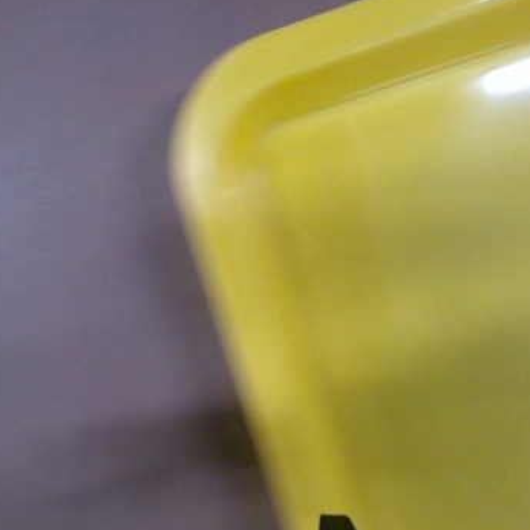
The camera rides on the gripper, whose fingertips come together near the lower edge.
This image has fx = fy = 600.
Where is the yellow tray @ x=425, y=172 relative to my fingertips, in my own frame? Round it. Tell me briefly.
Roughly 0.09 m right, 0.10 m up and 0.05 m forward.
